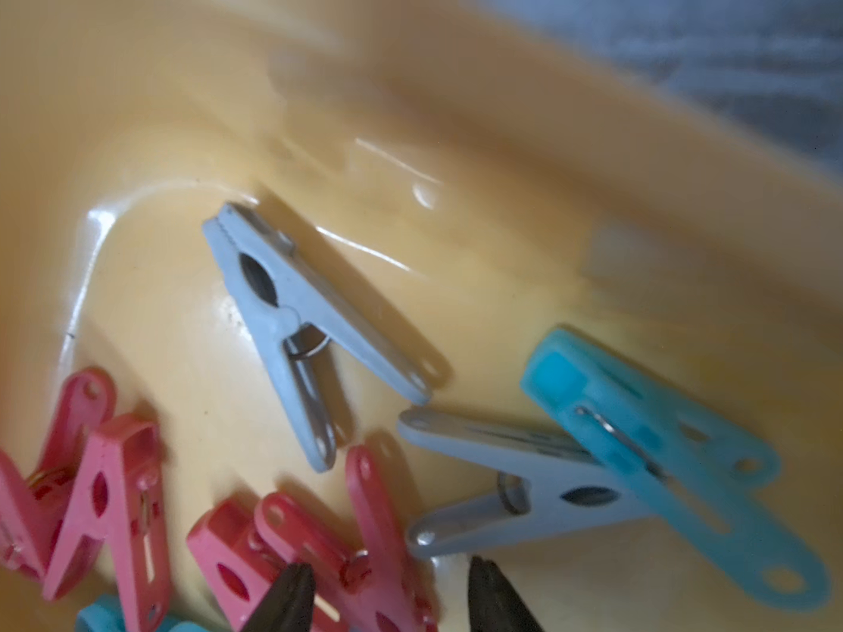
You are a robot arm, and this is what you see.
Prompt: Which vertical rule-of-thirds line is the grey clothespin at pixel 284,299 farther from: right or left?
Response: right

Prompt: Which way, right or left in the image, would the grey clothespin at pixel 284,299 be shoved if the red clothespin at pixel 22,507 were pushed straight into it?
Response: right

